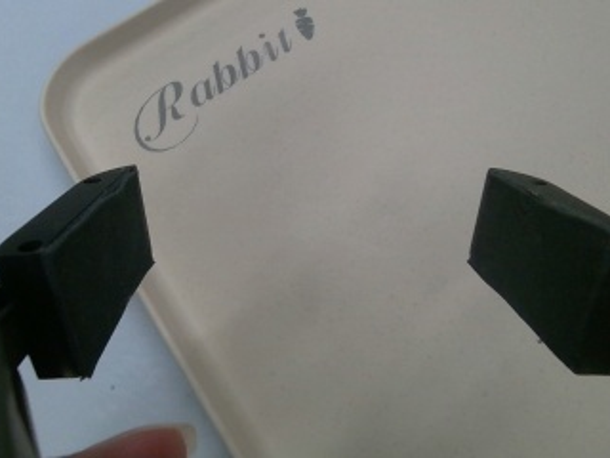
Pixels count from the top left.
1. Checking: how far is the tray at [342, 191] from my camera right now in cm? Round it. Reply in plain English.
Approximately 17 centimetres.
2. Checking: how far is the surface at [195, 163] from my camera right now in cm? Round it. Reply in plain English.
Approximately 17 centimetres.
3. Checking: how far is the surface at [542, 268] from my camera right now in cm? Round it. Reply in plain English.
Approximately 8 centimetres.
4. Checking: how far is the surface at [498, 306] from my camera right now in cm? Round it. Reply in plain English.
Approximately 15 centimetres.
